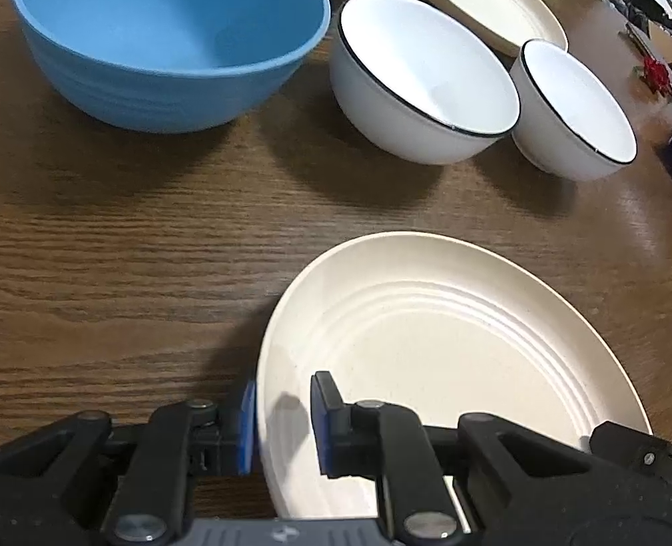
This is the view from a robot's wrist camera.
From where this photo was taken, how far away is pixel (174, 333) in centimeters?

19.5 cm

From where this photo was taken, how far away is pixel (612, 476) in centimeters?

6.8 cm

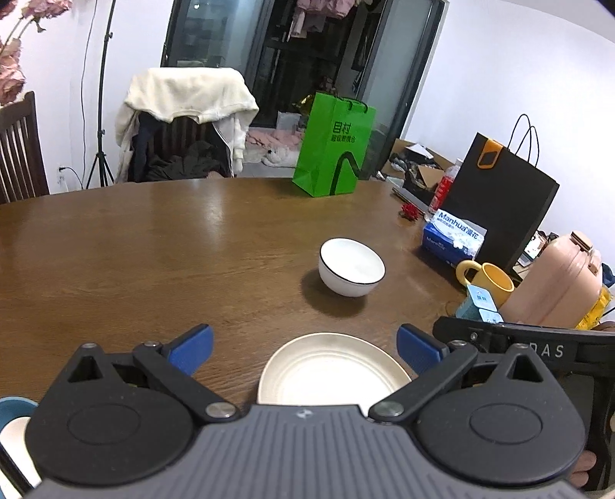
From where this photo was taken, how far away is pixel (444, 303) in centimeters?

54.6 cm

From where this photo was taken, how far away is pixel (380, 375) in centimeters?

35.0 cm

